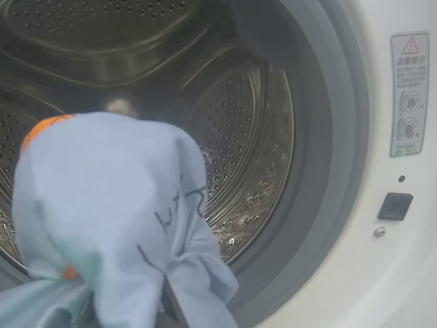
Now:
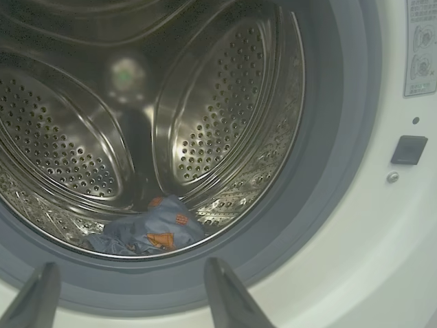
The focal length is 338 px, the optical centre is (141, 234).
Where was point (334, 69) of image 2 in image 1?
[324, 129]
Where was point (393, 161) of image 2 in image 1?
[380, 217]
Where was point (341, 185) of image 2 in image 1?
[330, 238]
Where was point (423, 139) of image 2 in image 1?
[409, 197]
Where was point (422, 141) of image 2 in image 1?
[407, 198]
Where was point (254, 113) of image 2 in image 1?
[243, 156]
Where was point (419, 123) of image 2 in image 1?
[405, 181]
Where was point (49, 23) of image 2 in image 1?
[46, 62]
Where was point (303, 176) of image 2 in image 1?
[292, 227]
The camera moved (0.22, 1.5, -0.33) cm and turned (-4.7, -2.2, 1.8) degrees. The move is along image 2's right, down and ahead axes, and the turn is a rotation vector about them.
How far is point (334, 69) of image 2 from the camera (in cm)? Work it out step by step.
In image 1: (324, 129)
Lens distortion: too large to triangulate
Estimated depth: about 22.0 cm
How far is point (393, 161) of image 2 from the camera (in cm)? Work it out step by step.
In image 1: (380, 217)
Lens distortion: too large to triangulate
Estimated depth: about 25.2 cm
